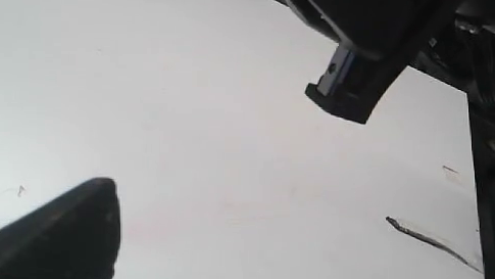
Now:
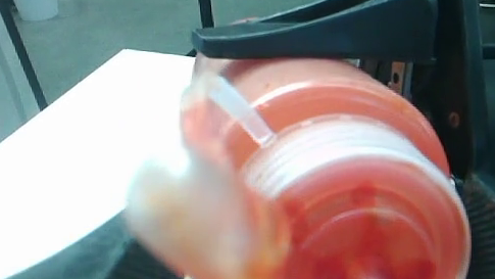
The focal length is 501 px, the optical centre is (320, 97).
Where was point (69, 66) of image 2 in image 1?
out of view
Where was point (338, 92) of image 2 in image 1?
out of view
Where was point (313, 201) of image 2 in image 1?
moved
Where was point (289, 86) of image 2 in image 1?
out of view
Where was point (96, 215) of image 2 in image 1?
out of view
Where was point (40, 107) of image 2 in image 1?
out of view
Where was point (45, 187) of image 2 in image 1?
out of view
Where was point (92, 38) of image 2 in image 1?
out of view
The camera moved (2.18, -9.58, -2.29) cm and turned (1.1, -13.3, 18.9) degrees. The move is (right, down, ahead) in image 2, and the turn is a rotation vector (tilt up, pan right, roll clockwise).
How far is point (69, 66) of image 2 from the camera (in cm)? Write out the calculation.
In image 1: out of view, so can't triangulate
Depth ≈ 230.4 cm
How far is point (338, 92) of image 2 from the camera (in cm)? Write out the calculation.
In image 1: out of view, so can't triangulate
Depth ≈ 11.9 cm
